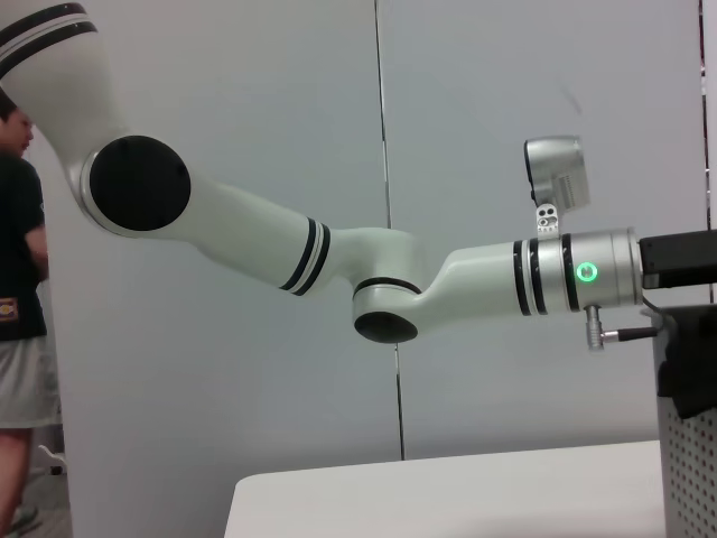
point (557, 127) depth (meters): 0.864
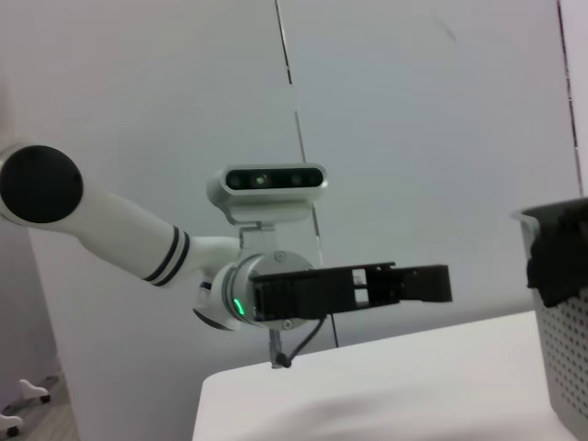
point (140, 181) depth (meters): 0.822
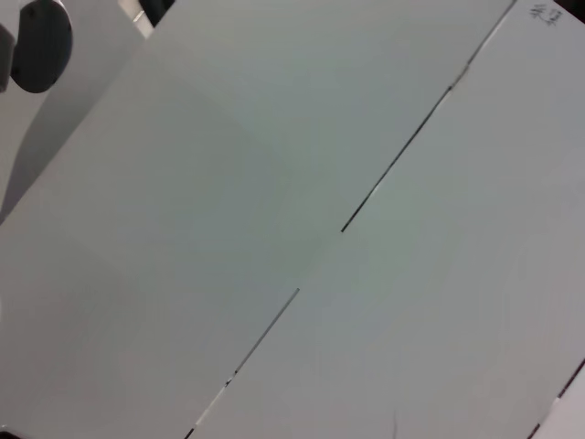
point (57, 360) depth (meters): 0.833
